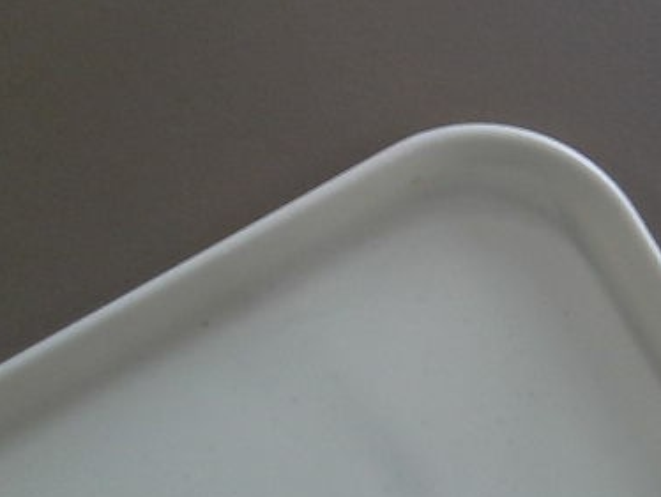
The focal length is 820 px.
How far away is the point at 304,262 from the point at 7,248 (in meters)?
0.06

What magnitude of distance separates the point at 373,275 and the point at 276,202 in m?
0.03

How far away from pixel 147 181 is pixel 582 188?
8.8cm

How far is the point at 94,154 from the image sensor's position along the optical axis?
17.8 centimetres

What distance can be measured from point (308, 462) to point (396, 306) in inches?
1.41

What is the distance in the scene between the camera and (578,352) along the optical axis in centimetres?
16.1

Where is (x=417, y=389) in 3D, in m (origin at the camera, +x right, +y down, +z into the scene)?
(0.017, 0.028, 0.163)

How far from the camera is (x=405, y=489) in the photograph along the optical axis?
16.0cm

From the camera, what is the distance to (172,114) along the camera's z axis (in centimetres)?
17.8

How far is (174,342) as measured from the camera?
167 millimetres

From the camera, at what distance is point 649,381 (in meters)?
0.16

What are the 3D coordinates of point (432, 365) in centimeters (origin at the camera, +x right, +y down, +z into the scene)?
(2.0, 2.3, 16.3)

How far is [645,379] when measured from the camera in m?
0.16

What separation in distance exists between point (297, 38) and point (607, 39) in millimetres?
65

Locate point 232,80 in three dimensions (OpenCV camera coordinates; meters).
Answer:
(-0.020, -0.035, 0.178)

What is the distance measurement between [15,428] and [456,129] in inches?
4.10

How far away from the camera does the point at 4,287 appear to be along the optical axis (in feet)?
0.57

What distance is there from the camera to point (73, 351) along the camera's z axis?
16.2 centimetres
